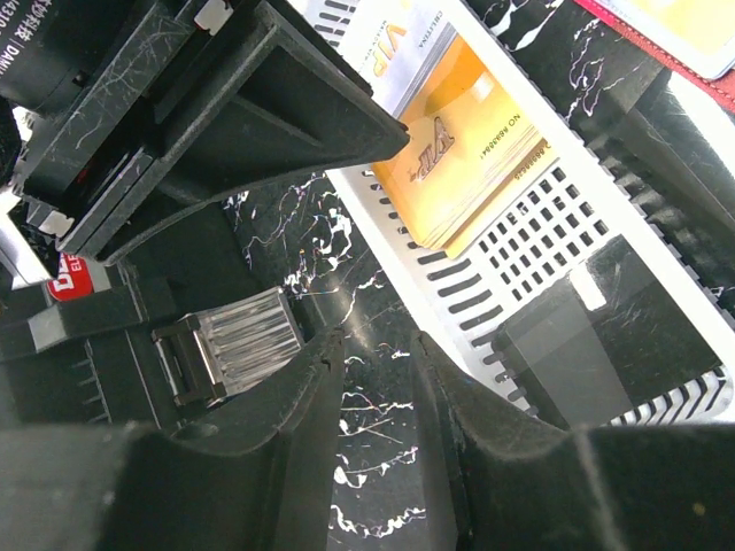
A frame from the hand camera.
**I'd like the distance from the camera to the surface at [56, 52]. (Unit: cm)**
Roughly 13.5 centimeters

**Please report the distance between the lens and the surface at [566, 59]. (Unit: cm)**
Roughly 20.1 centimeters

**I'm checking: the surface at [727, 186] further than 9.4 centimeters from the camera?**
Yes

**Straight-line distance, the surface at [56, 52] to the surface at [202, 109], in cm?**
Roughly 3.9 centimeters

